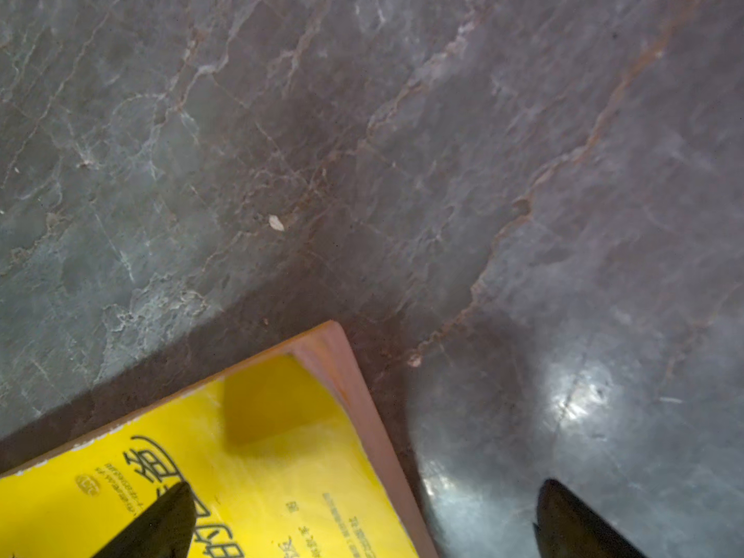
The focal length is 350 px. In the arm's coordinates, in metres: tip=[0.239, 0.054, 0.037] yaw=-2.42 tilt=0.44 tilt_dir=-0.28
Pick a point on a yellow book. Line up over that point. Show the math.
Yellow book: pixel (302, 553)
Where the gripper would land: (362, 491)
Error right in the picture ≈ -0.020 m
Error up in the picture ≈ -0.025 m
Picture right, in the arm's axes = (cos(yaw), sin(yaw)) = (cos(-2.42), sin(-2.42)) = (-0.751, -0.661)
Picture up, in the arm's axes = (-sin(yaw), cos(yaw)) = (0.661, -0.751)
Move = error right · picture right + error up · picture up = -0.020 · (-0.751, -0.661) + (-0.025) · (0.661, -0.751) = (-0.002, 0.032) m
Target = tip + move = (0.239, 0.054) + (-0.002, 0.032) = (0.237, 0.086) m
Length of the move = √((-0.002)² + 0.032²) = 0.032 m
Lined up before moving (within 0.02 m)? 0.032 ≥ 0.02, so no
